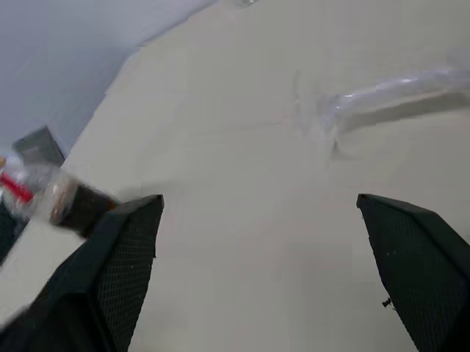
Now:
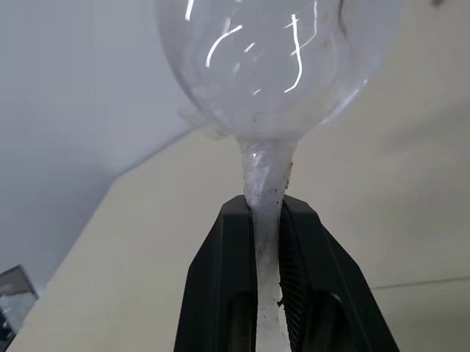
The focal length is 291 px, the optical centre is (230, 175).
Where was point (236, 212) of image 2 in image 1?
on the gripper
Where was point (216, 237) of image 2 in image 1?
on the gripper
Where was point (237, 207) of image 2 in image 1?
on the gripper
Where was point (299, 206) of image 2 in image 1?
on the gripper
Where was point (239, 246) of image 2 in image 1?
on the gripper
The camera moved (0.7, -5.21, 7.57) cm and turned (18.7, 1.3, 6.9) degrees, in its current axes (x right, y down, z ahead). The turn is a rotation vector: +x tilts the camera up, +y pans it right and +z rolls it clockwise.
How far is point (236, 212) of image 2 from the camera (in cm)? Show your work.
In image 1: it moves with the camera, so can't triangulate
Estimated depth ≈ 7.8 cm
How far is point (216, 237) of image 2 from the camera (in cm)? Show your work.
In image 1: it moves with the camera, so can't triangulate
Estimated depth ≈ 7.0 cm
